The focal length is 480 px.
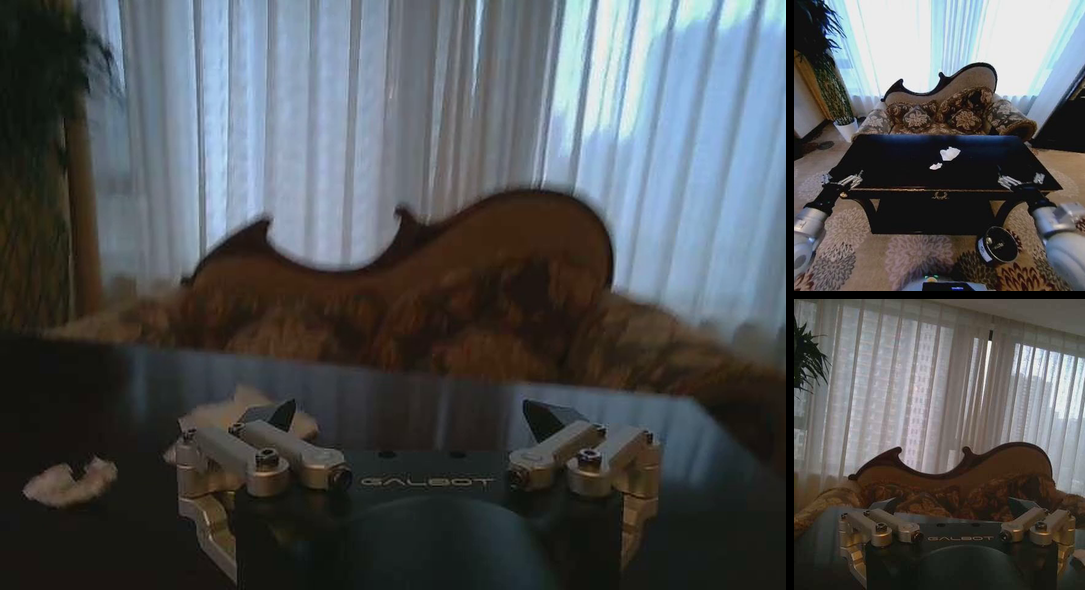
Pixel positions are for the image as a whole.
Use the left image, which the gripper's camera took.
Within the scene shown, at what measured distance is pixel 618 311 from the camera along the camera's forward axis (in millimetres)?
1490

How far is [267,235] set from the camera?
6.278 feet

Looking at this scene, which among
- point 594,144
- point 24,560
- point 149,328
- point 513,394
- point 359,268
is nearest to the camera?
point 24,560

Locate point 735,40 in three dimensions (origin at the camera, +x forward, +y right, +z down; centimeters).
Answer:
(213.2, 154.7, -115.3)

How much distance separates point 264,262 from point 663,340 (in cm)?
139.6

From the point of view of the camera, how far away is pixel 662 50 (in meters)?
2.169

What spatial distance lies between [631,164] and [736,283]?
79.6 centimetres

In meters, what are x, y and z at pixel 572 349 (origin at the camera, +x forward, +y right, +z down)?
(1.545, 0.593, 0.164)

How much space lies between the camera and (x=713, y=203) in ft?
7.461

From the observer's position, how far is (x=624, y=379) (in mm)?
1184

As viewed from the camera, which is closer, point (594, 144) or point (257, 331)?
point (257, 331)

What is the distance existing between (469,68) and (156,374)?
7.043 ft

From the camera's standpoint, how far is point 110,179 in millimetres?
2539

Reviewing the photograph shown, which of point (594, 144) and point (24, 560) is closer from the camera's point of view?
point (24, 560)

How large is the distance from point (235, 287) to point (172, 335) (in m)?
0.277

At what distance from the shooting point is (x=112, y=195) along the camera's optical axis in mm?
2559

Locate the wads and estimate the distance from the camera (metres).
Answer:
(73, 483), 0.368 metres

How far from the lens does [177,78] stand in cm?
237.5
